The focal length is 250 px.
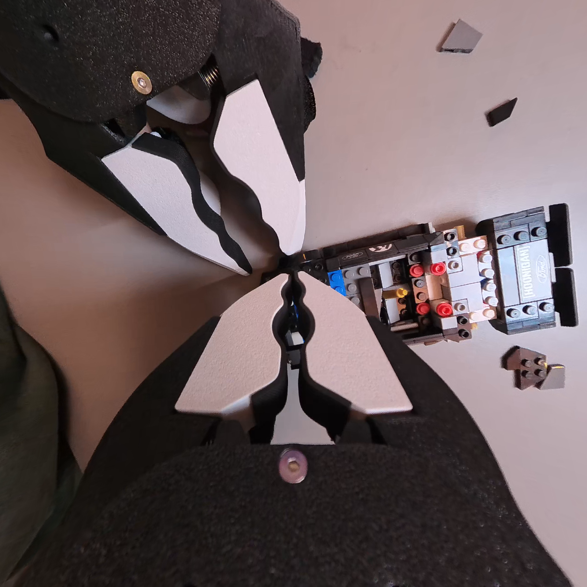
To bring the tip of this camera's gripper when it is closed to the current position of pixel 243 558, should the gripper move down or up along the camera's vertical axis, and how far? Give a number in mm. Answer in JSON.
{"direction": "down", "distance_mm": 50}

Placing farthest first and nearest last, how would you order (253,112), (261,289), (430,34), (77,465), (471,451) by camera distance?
(77,465) → (430,34) → (261,289) → (253,112) → (471,451)

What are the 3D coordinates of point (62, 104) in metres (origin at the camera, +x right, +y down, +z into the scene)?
(-0.076, -0.062, 0.081)

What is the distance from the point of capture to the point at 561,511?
0.600ft

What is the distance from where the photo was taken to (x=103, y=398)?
0.659ft

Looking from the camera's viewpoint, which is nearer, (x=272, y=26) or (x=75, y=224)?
(x=272, y=26)

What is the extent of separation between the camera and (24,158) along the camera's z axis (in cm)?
17.3

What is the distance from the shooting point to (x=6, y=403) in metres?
0.166

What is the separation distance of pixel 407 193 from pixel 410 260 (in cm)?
4.4

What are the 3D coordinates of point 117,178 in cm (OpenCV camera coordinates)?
(-7.5, -4.9, 10.4)

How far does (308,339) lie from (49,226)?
0.216 metres

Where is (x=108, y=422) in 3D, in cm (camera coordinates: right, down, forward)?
(-15.3, 10.7, 20.4)

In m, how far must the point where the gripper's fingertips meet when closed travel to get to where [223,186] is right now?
0.081

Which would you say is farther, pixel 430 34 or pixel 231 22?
pixel 430 34

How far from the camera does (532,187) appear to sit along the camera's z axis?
0.149 metres

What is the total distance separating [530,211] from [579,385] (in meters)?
0.133

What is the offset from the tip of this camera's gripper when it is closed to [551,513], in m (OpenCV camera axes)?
(0.192, 0.172, 0.039)

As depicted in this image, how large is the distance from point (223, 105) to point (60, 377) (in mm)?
241

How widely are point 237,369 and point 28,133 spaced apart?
0.764 ft

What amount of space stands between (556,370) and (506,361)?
3.2 cm

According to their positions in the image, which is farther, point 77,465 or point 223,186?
point 77,465

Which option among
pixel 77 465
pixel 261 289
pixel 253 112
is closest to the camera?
pixel 253 112

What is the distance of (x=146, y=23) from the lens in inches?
2.75

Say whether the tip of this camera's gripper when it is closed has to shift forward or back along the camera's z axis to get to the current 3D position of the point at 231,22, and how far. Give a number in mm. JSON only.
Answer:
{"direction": "back", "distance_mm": 70}

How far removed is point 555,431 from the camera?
0.173 m

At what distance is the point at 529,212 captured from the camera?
5.01 inches

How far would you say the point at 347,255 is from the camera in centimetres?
14.6
